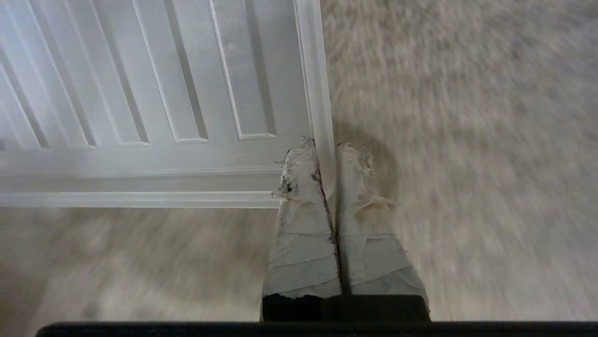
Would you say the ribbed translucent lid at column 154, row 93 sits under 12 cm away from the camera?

No.

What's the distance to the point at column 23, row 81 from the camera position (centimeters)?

18.1

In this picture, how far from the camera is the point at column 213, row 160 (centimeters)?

17.9

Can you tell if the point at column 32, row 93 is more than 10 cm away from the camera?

Yes.

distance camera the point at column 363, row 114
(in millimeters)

158

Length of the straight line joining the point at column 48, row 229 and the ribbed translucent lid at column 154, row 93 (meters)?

0.171

